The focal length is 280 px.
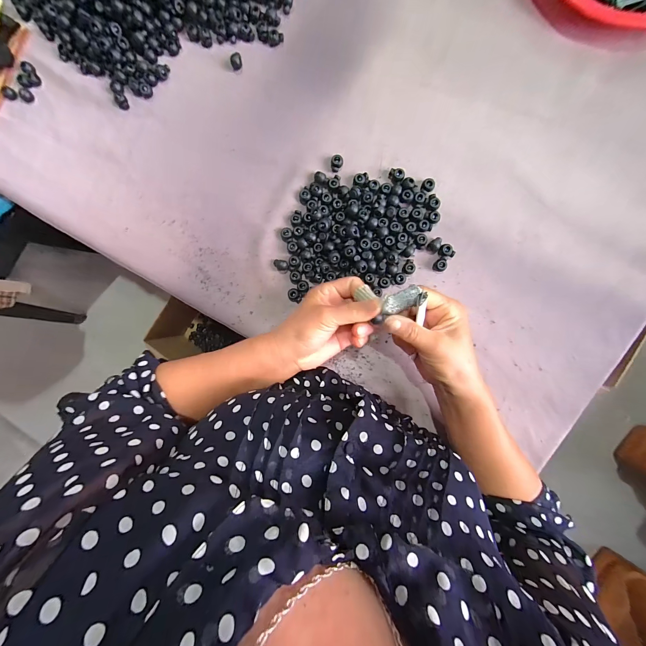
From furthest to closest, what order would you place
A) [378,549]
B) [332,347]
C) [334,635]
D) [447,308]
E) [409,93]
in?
[409,93], [332,347], [447,308], [378,549], [334,635]

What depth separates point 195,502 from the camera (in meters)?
0.16

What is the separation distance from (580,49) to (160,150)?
0.55 m

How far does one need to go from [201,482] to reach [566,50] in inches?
23.30

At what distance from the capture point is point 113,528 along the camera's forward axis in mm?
149

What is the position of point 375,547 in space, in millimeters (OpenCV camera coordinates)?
(32, 136, 168)

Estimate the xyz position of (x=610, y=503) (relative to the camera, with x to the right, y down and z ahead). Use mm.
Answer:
(1046, 655, 1007)

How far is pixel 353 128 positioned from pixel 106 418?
42.5 centimetres

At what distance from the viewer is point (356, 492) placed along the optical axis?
0.21 m

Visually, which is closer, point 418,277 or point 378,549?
point 378,549

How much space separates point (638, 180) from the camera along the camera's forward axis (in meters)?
0.33

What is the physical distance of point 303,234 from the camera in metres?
0.36

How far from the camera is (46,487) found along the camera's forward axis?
17.4 cm

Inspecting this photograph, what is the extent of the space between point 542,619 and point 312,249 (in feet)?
1.23

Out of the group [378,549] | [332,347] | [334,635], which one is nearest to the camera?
[334,635]

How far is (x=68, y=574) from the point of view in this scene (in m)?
0.13

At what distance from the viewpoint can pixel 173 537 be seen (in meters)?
0.14

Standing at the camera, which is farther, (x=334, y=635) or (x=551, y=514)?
(x=551, y=514)

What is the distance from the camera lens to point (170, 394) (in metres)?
0.29

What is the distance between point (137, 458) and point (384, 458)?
0.19 meters

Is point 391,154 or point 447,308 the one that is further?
point 391,154

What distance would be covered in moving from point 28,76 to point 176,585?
639 millimetres

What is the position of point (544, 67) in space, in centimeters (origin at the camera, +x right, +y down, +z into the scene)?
(27.3, -31.4, 34.1)
